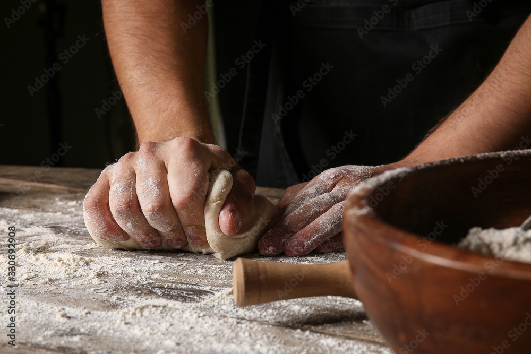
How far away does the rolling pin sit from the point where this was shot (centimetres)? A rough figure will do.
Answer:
39 centimetres
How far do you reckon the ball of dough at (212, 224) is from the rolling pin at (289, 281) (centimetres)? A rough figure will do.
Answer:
12 centimetres
